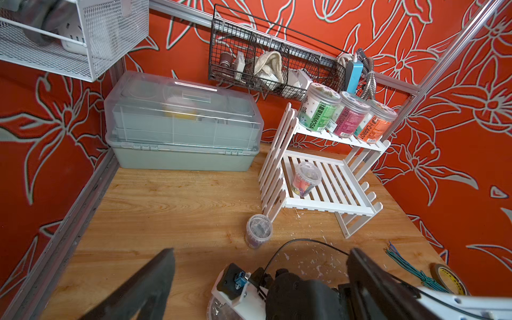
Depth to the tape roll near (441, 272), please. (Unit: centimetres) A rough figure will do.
Maybe 59 cm.
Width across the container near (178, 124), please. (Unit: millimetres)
263 mm, roughly.
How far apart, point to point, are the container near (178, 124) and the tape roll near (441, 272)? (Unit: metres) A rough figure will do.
Straight line: 0.93 m.
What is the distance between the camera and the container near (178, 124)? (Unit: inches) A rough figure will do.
Roughly 19 in.
